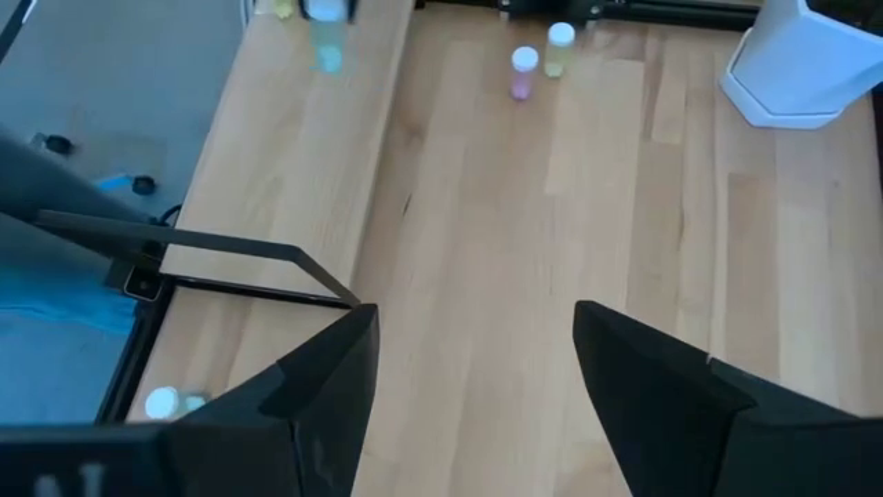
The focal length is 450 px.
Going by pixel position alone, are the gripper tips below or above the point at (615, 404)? Above.
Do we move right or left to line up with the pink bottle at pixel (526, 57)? Right.
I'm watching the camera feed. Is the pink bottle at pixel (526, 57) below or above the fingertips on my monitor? Above.
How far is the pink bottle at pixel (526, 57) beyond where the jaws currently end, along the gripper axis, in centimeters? Approximately 41.6 centimeters.
